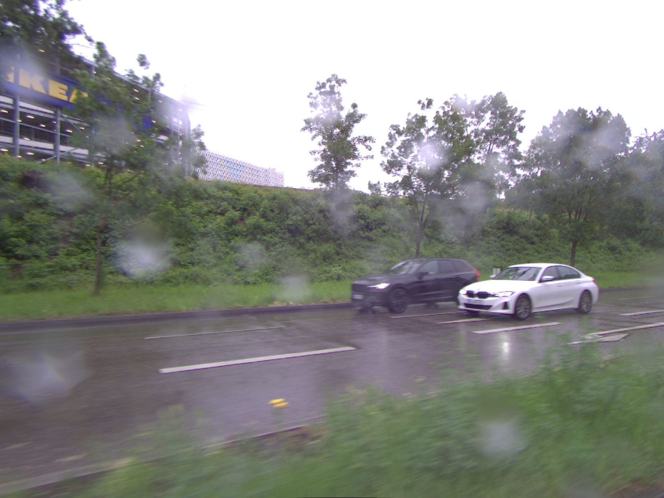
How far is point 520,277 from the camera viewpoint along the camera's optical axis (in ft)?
36.8

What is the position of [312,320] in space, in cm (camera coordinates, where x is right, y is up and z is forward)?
(-68, -238, 1420)

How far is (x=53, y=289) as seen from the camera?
49.2 feet

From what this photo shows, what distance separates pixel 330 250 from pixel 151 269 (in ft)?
34.7

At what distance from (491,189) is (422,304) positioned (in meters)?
9.28

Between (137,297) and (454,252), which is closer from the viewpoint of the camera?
(137,297)

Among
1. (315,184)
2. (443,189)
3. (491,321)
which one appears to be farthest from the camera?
(315,184)

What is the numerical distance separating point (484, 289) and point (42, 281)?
15584 mm

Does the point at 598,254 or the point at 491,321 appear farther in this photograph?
the point at 598,254

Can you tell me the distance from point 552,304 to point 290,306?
774cm

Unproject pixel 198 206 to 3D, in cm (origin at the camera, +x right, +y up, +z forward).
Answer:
(-791, 244, 2449)

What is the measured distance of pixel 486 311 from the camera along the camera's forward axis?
37.5ft

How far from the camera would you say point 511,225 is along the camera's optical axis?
3691cm

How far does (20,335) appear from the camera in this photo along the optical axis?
10187 mm

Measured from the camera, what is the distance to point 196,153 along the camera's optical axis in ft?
47.4

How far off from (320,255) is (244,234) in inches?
187

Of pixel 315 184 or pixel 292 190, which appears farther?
pixel 315 184

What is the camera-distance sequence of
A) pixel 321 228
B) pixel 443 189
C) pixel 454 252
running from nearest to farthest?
1. pixel 443 189
2. pixel 321 228
3. pixel 454 252

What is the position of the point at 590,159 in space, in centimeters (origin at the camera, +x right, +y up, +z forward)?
(1539, 514, 2390)

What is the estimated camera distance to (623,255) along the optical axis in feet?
128

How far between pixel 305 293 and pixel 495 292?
631cm

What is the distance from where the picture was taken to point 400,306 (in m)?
12.4

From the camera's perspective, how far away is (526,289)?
34.9 feet
